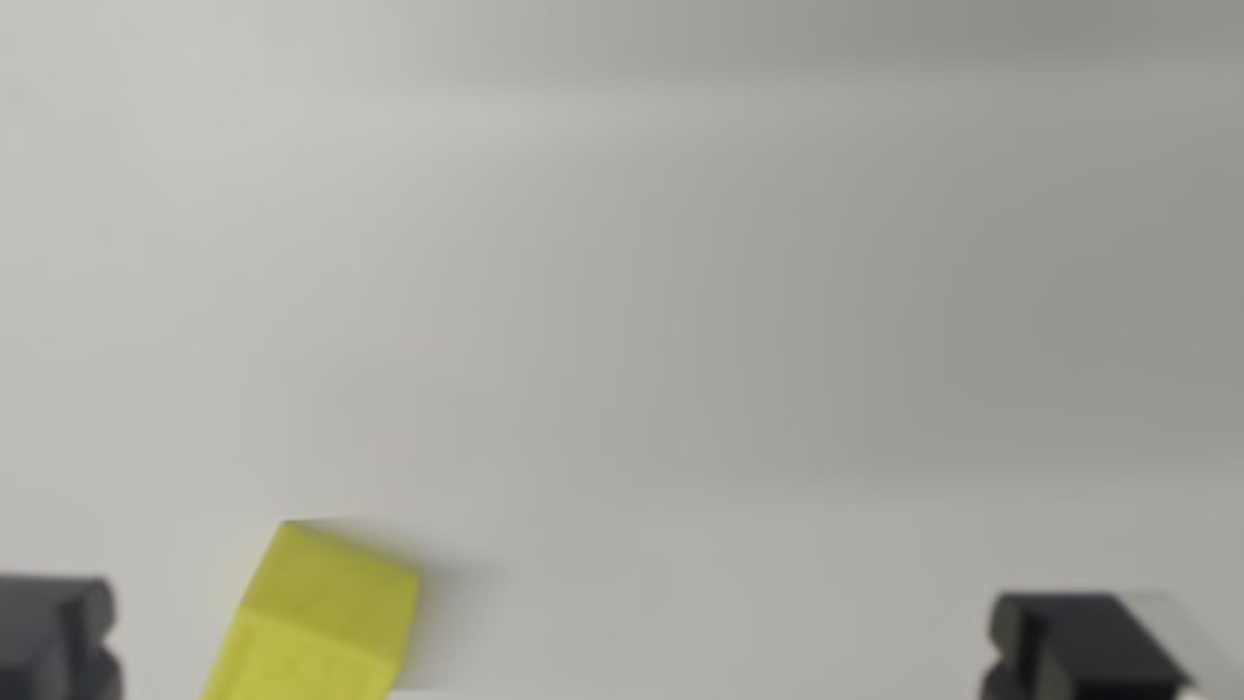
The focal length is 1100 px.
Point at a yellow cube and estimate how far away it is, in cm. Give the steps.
Pixel: (313, 650)
Edge pixels: (233, 625), (389, 687)
Size in the image = sqrt((389 - 233)^2 + (687 - 625)^2) = 168 px
Actual size ≈ 5.4 cm
Depth = focal length * actual size / size in the image = 1100 * 5.4 / 168 = 35.4 cm
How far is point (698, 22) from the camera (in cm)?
34.2
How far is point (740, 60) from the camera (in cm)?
34.6
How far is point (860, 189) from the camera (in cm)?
35.8
